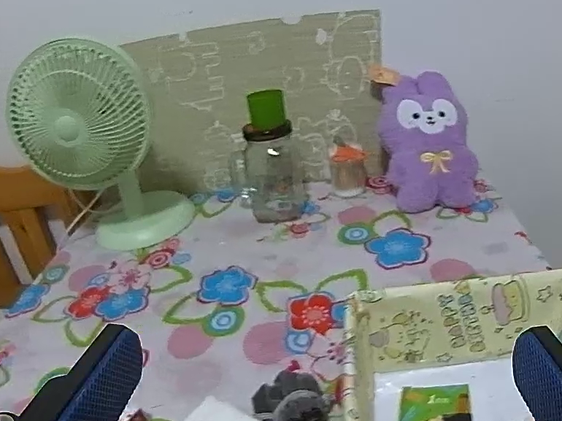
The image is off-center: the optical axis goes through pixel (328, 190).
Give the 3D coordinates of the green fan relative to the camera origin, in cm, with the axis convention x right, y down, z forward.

[-31.1, -12.1, 49.0]

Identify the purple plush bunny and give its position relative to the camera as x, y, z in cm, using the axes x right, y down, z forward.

[15.1, -4.3, 62.4]

